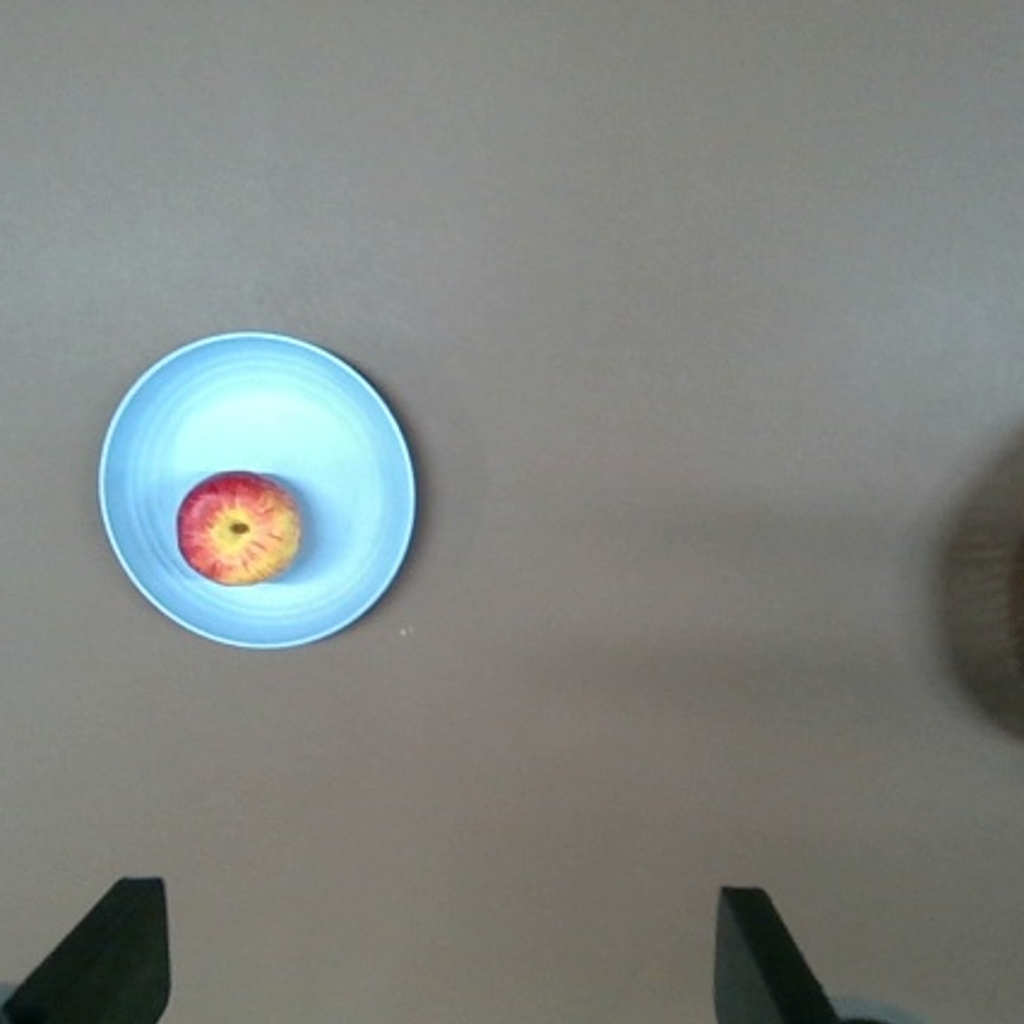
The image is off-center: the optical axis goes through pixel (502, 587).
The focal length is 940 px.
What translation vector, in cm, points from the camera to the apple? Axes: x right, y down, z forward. [-15.7, -3.8, 55.0]
